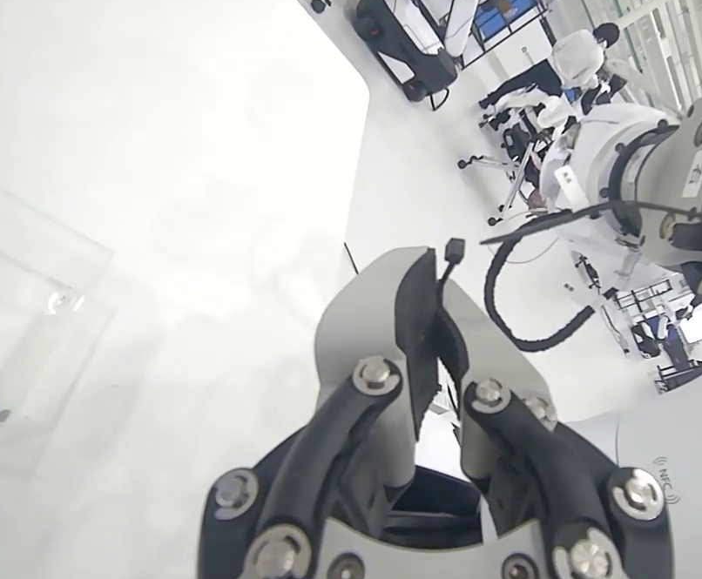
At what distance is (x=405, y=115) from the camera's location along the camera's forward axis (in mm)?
2731

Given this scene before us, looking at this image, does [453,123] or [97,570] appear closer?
[97,570]

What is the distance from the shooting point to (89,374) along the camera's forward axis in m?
0.230

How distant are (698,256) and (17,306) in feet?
0.969

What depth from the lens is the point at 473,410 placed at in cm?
8.3

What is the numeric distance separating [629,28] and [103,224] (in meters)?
6.785

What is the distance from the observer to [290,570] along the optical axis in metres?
0.059

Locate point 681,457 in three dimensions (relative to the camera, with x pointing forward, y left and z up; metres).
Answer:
(0.305, -0.278, -0.146)

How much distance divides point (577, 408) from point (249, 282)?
3.266 meters

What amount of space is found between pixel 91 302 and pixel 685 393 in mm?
474

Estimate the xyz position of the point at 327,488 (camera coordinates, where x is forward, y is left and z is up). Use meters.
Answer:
(0.073, 0.004, -0.034)

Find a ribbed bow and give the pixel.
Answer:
(535, 346)

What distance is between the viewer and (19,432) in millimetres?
201

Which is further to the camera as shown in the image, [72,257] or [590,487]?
[72,257]

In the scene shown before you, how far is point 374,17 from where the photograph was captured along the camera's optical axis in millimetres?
2396

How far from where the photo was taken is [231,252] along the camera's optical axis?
0.327 metres

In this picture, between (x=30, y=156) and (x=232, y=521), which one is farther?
(x=30, y=156)

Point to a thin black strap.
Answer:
(563,218)

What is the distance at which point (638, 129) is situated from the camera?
209mm
